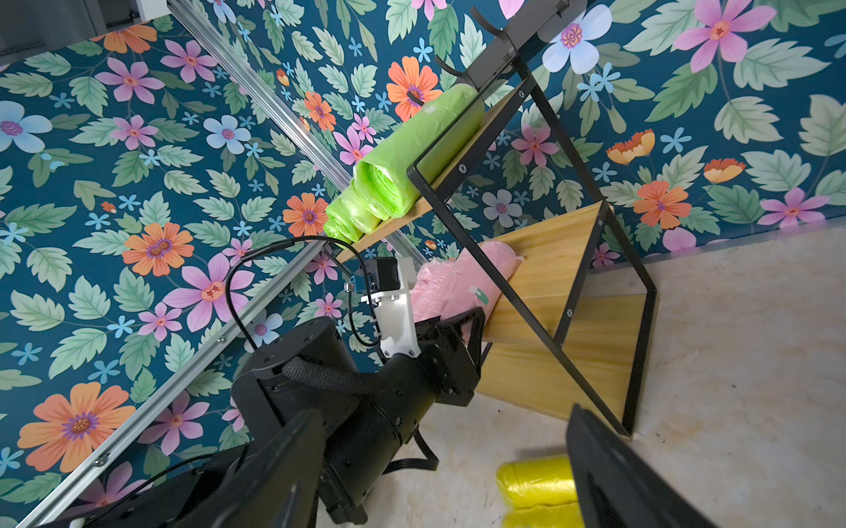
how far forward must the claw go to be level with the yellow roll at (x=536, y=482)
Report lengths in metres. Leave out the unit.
0.127
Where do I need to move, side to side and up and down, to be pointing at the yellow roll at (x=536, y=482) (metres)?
right by 0.108, then down by 0.267
